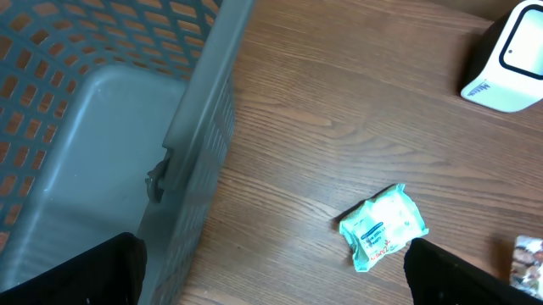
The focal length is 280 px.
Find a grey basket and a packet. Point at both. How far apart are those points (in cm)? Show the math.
Grey basket: at (106, 58), depth ~ 38.5 cm
Packet: at (383, 224), depth ~ 36.7 cm
Gap across the image ~ 44.6 cm
Depth gap = 38.5 - 36.7 = 1.8 cm
Straight-line distance = sqrt(gap across the image**2 + depth gap**2) = sqrt(44.6**2 + 1.8**2) = 44.6 cm
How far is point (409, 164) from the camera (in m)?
0.404
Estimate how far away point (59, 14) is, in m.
0.292
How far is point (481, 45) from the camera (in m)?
0.413
